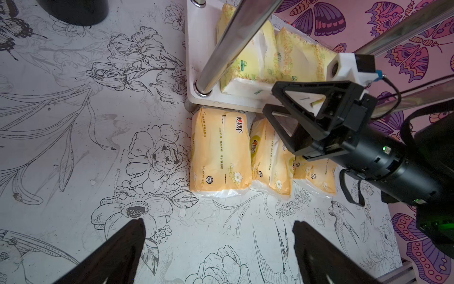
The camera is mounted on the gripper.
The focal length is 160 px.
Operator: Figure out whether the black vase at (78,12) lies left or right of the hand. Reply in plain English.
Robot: Pretty sure it's left.
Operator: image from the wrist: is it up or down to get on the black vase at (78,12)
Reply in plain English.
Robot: Should be up.
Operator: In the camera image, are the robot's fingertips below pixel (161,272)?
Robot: No.
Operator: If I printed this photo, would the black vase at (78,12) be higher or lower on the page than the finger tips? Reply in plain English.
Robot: In the photo, the black vase at (78,12) appears higher than the finger tips.
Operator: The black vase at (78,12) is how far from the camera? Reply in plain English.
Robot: Its depth is about 22.5 centimetres.
